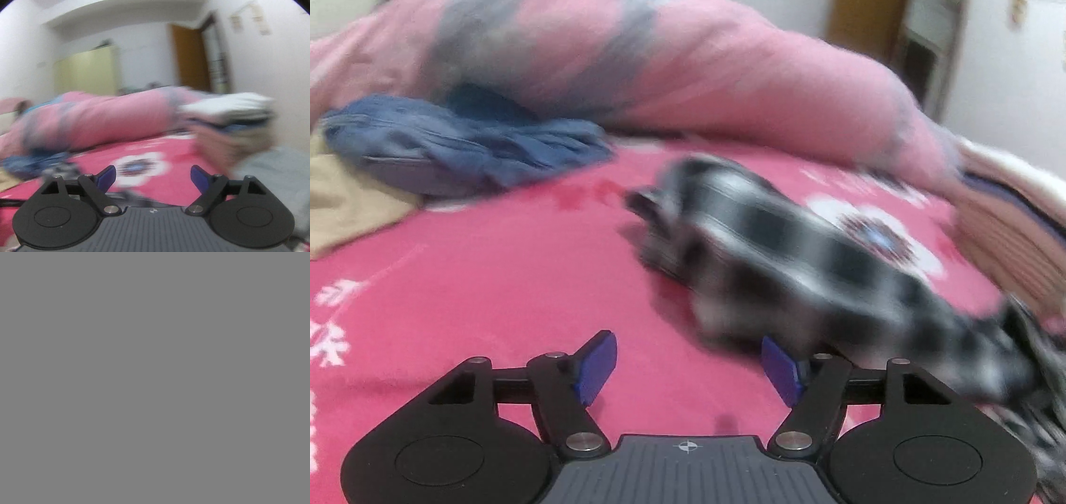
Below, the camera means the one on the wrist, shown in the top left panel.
(1) If I'm looking through this camera, how far away is pixel 269,84?
Solution: Roughly 1.13 m.
(2) What depth does the camera see pixel 126,66 at?
Solution: Roughly 2.27 m.
(3) Which is farther away in this picture, pixel 106,123 or pixel 170,14?
Solution: Pixel 170,14.
(4) Tell me the distance from the viewpoint to pixel 220,18.
Solution: Roughly 1.59 m.
